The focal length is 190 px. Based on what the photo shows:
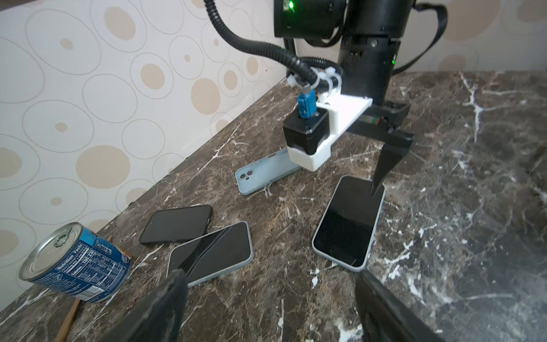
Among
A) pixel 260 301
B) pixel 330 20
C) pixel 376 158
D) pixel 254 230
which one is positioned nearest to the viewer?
pixel 330 20

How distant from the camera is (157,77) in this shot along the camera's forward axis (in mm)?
516

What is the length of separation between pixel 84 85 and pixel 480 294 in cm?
73.5

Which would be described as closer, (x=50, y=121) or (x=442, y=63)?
(x=50, y=121)

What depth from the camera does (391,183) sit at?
32.8 cm

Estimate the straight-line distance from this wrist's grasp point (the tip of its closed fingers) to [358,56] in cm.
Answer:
19.9

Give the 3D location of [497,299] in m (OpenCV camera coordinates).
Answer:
(0.237, 0.126, 0.200)

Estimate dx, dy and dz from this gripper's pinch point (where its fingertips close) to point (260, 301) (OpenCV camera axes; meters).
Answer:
(-0.014, 0.117, 0.170)

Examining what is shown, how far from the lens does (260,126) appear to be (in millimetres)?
586

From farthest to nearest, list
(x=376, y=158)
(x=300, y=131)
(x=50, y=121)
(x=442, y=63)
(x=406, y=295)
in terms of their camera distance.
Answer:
(x=442, y=63) → (x=50, y=121) → (x=376, y=158) → (x=406, y=295) → (x=300, y=131)

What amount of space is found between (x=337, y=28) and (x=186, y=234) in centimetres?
38.4

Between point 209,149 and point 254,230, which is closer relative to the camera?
point 254,230

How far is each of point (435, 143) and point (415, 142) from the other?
0.030 meters

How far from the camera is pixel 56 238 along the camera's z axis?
0.312 meters

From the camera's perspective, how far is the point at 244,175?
44.9 centimetres

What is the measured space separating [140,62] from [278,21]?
464 mm

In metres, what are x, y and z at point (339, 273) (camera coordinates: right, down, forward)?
(0.093, 0.130, 0.260)

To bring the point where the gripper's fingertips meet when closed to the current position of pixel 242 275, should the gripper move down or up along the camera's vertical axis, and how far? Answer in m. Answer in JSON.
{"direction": "down", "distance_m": 0.100}

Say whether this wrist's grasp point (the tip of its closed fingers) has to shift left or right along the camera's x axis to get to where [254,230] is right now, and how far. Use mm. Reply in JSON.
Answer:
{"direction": "left", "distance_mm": 29}

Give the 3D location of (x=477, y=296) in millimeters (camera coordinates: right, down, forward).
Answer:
(223, 127, 206)

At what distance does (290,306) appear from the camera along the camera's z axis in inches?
9.84

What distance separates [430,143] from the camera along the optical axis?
14.17 inches

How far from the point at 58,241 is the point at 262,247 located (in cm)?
32.8

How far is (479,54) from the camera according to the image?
0.496m

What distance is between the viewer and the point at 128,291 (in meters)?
0.334

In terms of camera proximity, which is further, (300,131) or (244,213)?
(244,213)

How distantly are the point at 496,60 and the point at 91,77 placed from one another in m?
0.971
